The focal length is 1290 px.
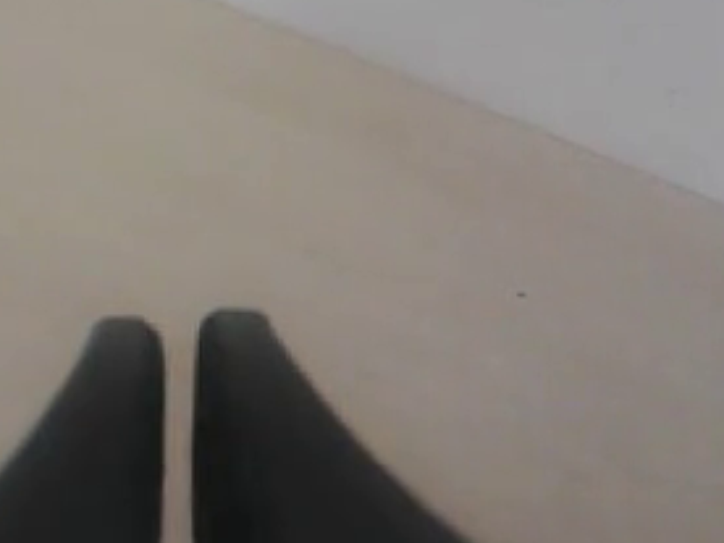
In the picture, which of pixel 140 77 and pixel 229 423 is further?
pixel 140 77

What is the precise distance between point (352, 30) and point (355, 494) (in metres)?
0.61

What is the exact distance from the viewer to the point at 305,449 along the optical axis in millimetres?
92

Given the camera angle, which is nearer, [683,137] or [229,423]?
[229,423]

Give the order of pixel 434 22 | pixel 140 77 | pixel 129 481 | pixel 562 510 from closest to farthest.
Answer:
pixel 129 481, pixel 562 510, pixel 140 77, pixel 434 22

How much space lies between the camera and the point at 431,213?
1.885 ft

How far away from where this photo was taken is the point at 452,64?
0.68m

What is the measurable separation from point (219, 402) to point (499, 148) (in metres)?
0.57

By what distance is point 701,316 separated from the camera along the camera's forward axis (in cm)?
58.4

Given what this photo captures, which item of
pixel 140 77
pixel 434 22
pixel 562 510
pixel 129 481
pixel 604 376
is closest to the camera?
pixel 129 481

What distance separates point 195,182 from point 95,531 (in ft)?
1.50

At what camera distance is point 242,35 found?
2.181ft

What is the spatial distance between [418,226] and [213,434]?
46.6 cm

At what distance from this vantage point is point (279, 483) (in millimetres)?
87

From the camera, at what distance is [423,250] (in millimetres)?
547

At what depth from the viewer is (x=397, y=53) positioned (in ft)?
2.23

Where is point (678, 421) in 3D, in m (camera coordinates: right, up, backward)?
(0.114, -0.053, -0.510)

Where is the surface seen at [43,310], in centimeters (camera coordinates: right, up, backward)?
(-10.6, -1.4, -42.8)

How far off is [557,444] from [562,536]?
0.05 meters

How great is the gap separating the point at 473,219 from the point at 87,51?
19.4cm

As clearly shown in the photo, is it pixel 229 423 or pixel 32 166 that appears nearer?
pixel 229 423

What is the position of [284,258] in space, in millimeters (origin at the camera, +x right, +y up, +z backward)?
(-30, 5, -505)

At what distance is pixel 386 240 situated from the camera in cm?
54.5
